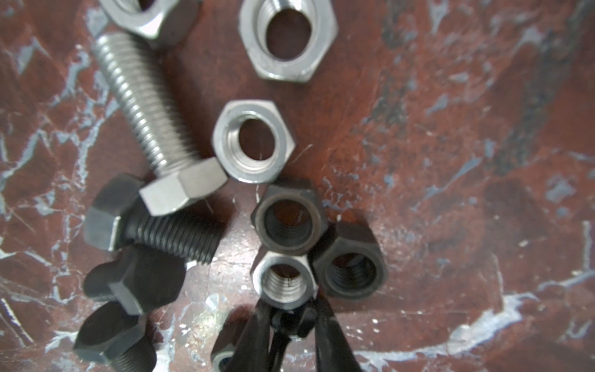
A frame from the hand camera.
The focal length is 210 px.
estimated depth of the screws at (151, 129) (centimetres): 6.3
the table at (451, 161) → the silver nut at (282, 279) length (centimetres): 7.5
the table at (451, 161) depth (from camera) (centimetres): 7.1
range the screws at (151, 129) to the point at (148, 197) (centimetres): 1.9
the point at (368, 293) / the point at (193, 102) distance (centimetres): 8.9
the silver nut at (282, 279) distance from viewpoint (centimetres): 8.9
